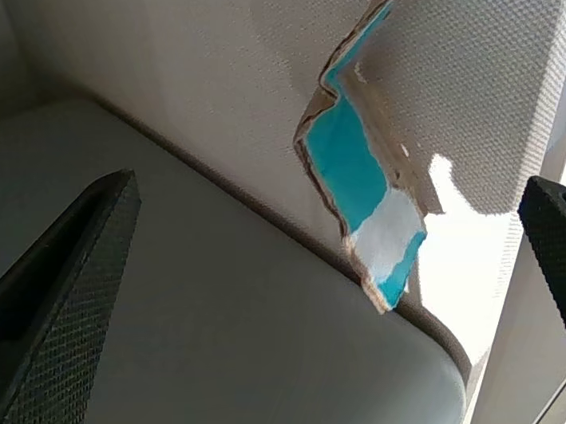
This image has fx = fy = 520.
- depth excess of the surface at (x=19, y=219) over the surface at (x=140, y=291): 0.052 m
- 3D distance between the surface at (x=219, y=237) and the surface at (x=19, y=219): 0.122 m
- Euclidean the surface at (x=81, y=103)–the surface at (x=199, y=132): 0.161 m
